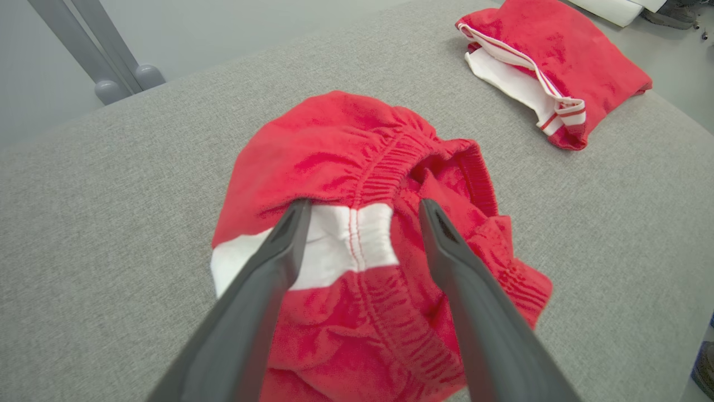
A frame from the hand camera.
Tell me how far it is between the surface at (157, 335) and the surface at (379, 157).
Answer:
~15 cm.
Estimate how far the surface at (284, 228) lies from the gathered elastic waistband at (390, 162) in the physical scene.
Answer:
~6 cm.
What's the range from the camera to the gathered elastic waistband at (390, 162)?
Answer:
~12 cm.
